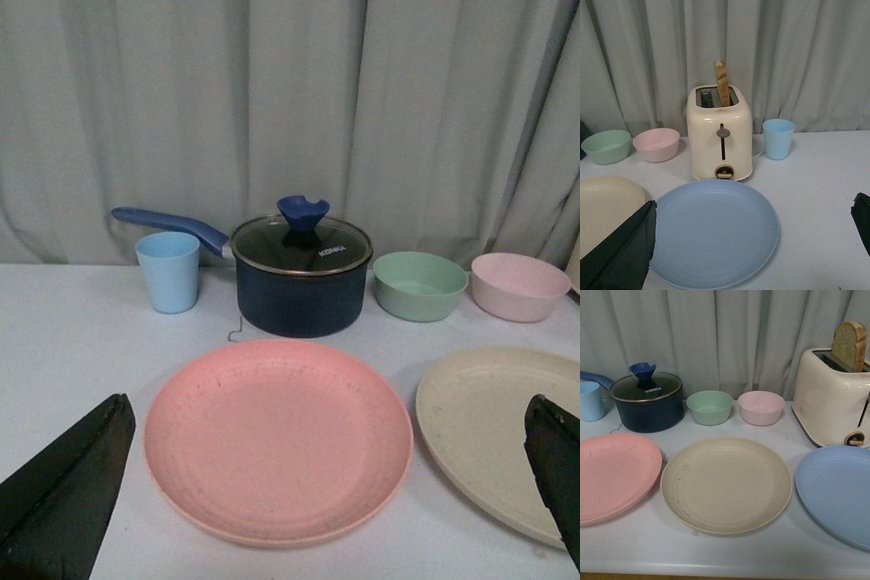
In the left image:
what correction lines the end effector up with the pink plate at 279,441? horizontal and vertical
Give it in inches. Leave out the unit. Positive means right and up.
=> 0, -10
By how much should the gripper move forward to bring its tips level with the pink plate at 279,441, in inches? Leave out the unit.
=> 9
